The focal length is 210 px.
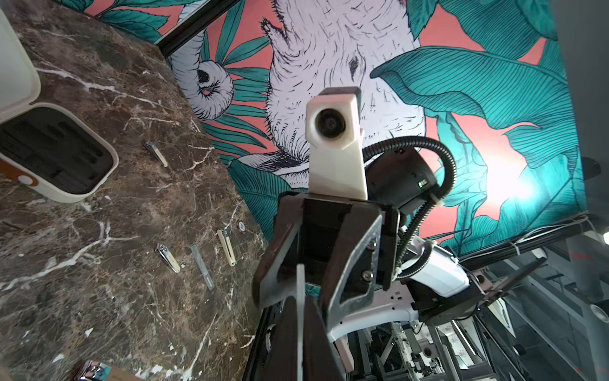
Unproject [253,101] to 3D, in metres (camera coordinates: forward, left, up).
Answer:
(0.676, 0.145, 0.247)

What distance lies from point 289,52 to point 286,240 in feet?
2.070

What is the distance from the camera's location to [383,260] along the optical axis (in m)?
0.166

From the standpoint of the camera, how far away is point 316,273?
17.5cm

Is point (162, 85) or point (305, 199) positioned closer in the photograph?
point (305, 199)

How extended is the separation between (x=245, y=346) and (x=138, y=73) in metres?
0.610

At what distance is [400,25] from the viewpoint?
570 millimetres

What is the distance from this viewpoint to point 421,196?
214mm

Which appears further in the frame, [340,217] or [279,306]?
[279,306]

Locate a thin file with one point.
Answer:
(299, 280)

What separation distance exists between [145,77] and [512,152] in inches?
39.42

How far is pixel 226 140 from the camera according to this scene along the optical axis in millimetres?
718

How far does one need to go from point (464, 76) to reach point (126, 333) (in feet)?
2.847

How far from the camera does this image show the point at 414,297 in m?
0.424

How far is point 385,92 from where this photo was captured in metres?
0.616

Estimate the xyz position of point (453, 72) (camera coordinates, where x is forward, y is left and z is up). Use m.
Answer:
(0.580, -0.422, 0.287)

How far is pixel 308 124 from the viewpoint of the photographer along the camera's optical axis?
0.486 ft

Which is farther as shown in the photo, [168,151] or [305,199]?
[168,151]
